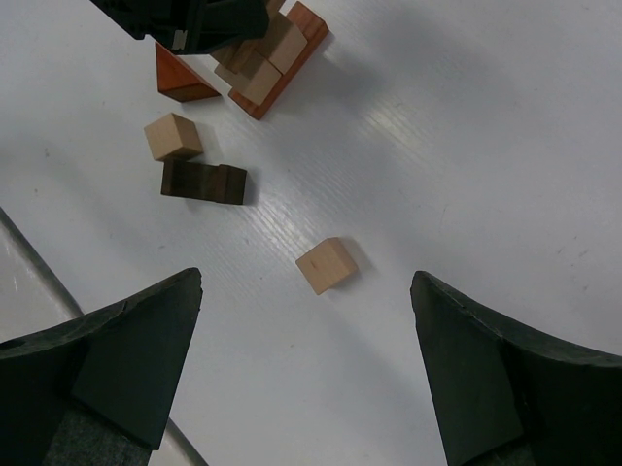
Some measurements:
In the photo, the reddish-brown wooden wedge near (x=181, y=83) is found to the left of the gripper.
The sideways correction needed to align the end effector with the lone tan wooden cube near (x=328, y=265) is 1.1 cm to the right.
Relative to the jaws, the side-to-side position of the dark brown wooden arch near (x=201, y=182) is 9.1 cm to the left.
The remaining forward travel before the fingers are even with the lone tan wooden cube near (x=328, y=265) is 7.2 cm.
Counting only the direction the gripper points, the dark brown wooden arch near (x=201, y=182) is ahead of the jaw tips by 14.8 cm.
